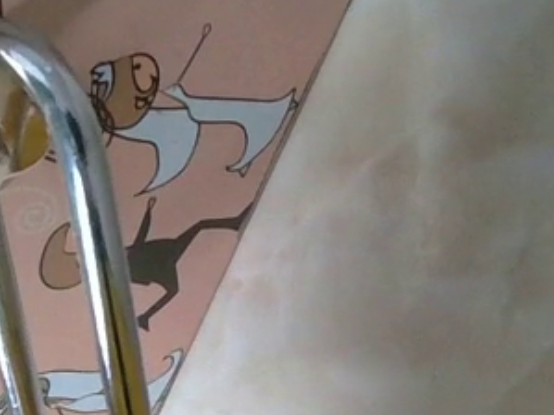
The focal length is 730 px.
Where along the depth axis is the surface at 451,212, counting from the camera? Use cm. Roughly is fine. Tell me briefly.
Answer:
10 centimetres from the camera.
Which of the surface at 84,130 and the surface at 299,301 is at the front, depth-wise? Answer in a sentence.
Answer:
The nearer one is the surface at 84,130.
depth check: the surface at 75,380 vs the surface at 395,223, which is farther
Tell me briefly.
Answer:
The surface at 75,380, by depth.
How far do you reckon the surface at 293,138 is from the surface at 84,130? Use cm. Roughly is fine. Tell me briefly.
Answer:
Looks like 6 centimetres.
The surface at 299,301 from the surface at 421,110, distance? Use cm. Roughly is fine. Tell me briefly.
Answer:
About 4 centimetres.
